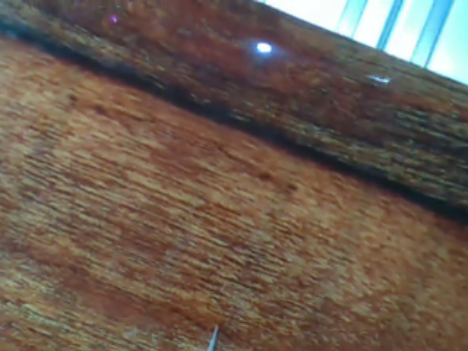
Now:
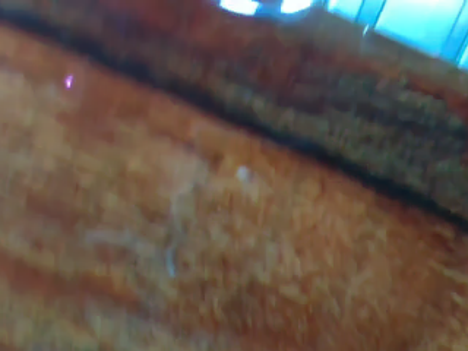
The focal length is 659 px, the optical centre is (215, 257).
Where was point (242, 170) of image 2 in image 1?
[313, 198]
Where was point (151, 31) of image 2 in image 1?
[229, 82]
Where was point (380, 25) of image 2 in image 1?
[431, 67]
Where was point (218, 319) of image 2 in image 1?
[296, 338]
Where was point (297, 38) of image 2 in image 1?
[358, 80]
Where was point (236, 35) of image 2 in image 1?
[305, 79]
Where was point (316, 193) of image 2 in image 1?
[381, 217]
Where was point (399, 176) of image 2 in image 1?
[456, 199]
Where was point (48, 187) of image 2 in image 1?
[139, 222]
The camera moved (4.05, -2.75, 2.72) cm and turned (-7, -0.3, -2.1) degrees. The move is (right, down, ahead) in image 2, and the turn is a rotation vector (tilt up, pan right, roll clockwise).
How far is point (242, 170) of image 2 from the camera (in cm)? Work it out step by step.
Match in image 1: (313, 198)
Lens distortion: small
Corrected for the turn = (313, 198) rotated by (7, 0.3, 2.1) degrees = (322, 119)
Disparity in x = 322 − 242 = 80 px
Pixels from centre = 322 − 215 = 107 px
Depth = (focal length × move right − pixels from centre × move ahead) / disparity = (659 × 4.05 − 107 × 2.72) / 80 = (2668.95 − 291.04) / 80 = 2377.91 / 80 = 29.7 cm
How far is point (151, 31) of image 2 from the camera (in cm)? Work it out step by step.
Match in image 1: (229, 82)
Lens distortion: small
Corrected for the turn = (229, 82) rotated by (7, 0.3, 2.1) degrees = (241, -7)
Disparity in x = 241 − 151 = 90 px
Pixels from centre = 241 − 215 = 26 px
Depth = (focal length × move right − pixels from centre × move ahead) / disparity = (659 × 4.05 − 26 × 2.72) / 90 = (2668.95 − 70.72) / 90 = 2598.23 / 90 = 28.9 cm
